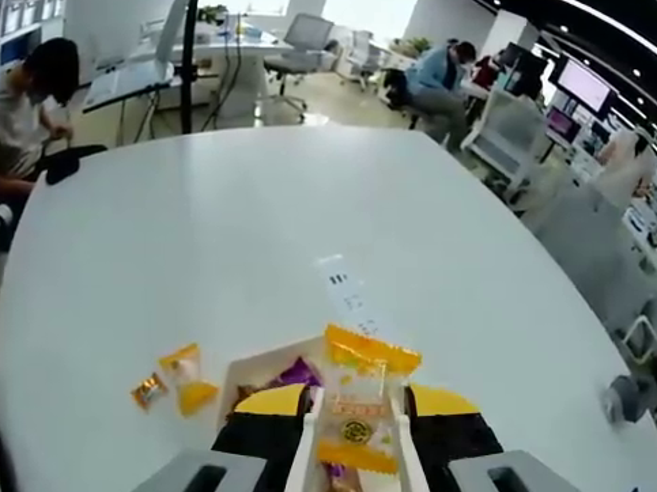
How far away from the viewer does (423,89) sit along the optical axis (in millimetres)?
1922

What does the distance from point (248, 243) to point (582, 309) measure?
0.75 metres

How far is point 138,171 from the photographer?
1.582 ft

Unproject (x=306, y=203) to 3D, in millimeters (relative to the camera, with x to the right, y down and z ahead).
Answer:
(-40, -77, 513)

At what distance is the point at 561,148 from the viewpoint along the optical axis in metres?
1.65

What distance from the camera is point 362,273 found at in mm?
429

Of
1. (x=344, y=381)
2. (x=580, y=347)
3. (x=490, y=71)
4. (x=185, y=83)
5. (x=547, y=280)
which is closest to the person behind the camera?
(x=344, y=381)

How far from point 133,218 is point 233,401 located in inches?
13.51

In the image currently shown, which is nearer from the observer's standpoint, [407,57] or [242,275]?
[242,275]

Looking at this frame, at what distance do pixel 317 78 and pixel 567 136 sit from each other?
3370 millimetres

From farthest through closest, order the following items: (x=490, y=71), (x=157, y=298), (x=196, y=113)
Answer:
(x=490, y=71), (x=196, y=113), (x=157, y=298)

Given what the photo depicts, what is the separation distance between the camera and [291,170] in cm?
57.5

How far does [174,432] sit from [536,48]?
7.59m

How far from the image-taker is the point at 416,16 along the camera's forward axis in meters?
3.72

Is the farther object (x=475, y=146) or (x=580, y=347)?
(x=475, y=146)

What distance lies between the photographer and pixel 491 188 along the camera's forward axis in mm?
1679

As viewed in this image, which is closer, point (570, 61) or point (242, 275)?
point (242, 275)

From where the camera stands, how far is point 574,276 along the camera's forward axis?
0.64 m

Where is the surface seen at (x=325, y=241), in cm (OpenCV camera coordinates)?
(-0.4, -0.8, 45.9)

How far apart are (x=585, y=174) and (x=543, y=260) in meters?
1.97

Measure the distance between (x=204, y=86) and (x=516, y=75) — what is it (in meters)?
3.67

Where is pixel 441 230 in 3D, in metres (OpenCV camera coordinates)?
(0.226, -0.032, 0.549)

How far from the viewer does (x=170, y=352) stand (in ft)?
0.93
